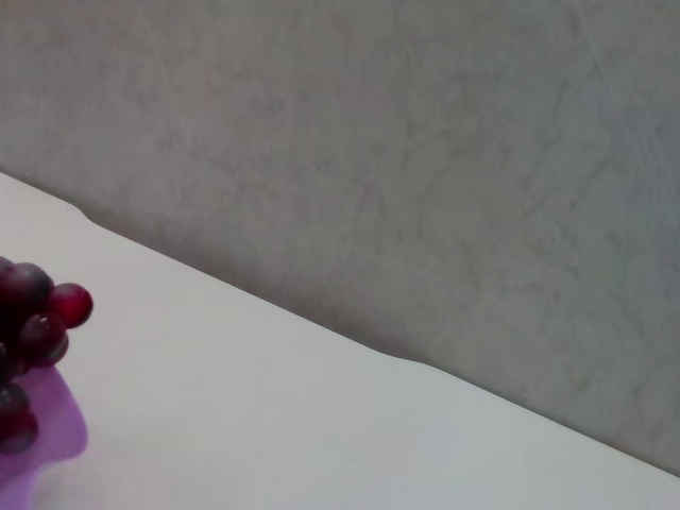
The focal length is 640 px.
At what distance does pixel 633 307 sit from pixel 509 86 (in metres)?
0.205

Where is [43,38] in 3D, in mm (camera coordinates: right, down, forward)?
(-309, -222, 661)

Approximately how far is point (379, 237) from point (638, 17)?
10.49 inches

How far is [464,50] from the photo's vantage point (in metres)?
0.531

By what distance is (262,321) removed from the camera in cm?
56.0

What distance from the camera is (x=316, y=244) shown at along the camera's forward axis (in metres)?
0.604

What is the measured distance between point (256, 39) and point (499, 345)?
13.80 inches

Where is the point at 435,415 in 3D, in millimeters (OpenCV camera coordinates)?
(68, 124, 500)

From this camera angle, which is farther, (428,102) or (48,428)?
(428,102)

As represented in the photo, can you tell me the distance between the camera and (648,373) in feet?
1.739

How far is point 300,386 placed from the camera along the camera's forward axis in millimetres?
470

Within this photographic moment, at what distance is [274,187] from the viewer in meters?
0.607

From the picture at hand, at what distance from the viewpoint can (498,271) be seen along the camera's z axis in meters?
0.553

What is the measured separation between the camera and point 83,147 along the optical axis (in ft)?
2.198

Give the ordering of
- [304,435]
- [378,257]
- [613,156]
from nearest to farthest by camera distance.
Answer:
[304,435]
[613,156]
[378,257]

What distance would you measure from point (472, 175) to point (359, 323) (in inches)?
6.80

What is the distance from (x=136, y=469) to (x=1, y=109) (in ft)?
1.737

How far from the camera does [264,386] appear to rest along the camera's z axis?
45.1cm

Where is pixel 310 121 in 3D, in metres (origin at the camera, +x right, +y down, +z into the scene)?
(-0.033, -0.122, 0.584)

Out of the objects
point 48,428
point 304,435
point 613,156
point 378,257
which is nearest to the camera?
point 48,428

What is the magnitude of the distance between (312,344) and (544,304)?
19.9 centimetres

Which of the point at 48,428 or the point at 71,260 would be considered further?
the point at 71,260

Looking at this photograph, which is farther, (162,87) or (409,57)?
(162,87)
